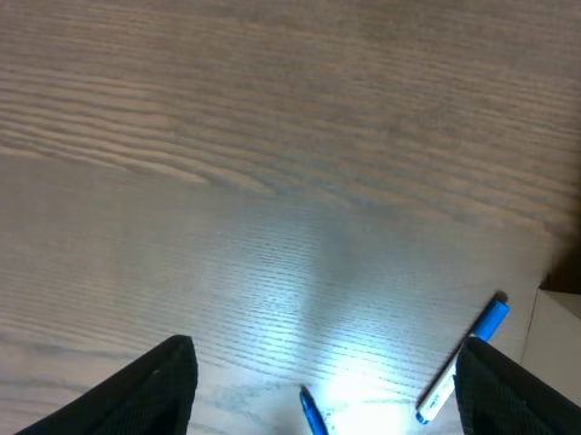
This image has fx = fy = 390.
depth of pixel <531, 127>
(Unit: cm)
31.7 cm
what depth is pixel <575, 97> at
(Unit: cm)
30.8 cm
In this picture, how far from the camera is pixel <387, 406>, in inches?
14.9 in
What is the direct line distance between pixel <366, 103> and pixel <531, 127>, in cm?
14.2 cm
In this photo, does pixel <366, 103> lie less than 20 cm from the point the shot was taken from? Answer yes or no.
no
